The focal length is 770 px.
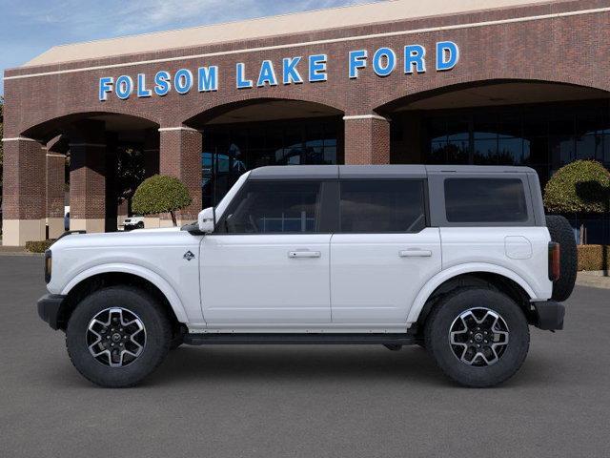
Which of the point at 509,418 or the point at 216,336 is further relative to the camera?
the point at 216,336

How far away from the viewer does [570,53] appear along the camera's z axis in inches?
1042

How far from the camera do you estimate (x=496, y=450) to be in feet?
17.4

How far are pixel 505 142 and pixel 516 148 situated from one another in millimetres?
557

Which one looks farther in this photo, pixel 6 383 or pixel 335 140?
pixel 335 140

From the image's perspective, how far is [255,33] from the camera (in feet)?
117

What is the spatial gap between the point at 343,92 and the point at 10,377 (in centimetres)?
2435

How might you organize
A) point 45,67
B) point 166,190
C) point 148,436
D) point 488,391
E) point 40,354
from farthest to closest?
point 45,67 → point 166,190 → point 40,354 → point 488,391 → point 148,436

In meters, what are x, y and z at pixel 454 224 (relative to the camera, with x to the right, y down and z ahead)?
(1.44, -0.04, 7.46)

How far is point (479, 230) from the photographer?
7.42m

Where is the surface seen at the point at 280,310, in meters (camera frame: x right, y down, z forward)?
(-0.23, 0.77, 7.32)

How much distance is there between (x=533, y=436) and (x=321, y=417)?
1640 mm

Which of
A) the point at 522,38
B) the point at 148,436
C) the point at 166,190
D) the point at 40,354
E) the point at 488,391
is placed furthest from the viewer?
the point at 166,190

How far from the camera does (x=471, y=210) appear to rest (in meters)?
7.50

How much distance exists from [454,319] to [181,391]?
8.65 ft

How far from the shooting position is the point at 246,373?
805cm

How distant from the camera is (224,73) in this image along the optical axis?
33.4m

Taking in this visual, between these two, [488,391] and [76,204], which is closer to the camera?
[488,391]

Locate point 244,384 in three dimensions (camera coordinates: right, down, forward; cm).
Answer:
(-59, 151, 753)

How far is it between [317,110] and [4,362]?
30.3 meters

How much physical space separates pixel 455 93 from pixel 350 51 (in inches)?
199

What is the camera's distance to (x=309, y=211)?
7.53 metres

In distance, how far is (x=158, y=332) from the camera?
7246mm
